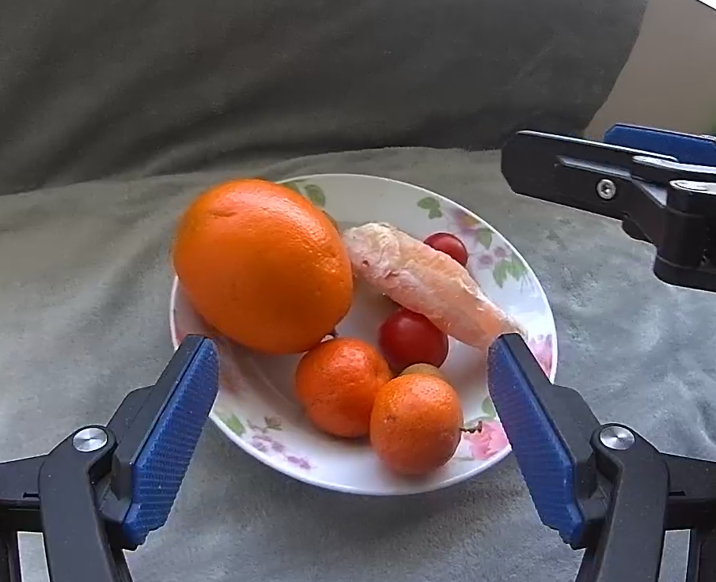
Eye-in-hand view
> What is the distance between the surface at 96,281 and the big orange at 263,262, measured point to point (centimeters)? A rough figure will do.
11 cm
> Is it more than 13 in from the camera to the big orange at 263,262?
no
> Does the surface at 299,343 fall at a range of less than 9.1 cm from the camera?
no
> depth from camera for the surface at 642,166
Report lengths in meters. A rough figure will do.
0.10 m
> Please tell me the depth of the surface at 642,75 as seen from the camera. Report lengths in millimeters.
425 mm
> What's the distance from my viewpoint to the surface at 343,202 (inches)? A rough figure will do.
11 in
